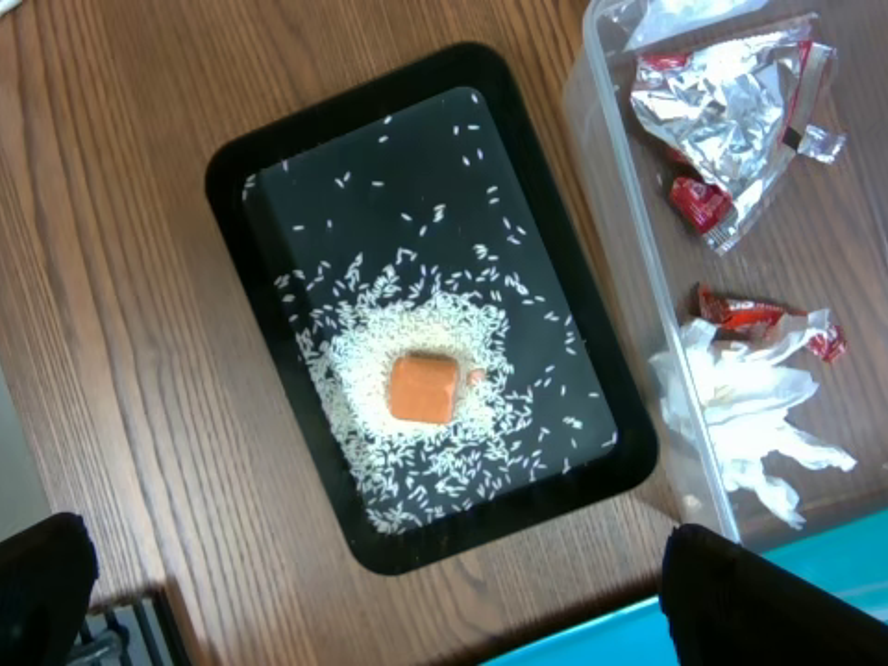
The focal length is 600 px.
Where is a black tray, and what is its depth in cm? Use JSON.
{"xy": [563, 500], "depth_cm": 37.2}
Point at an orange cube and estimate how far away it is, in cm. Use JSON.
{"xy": [422, 387], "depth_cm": 35.6}
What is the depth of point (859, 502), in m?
0.36
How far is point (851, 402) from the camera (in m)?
0.36
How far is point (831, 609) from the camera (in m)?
0.07
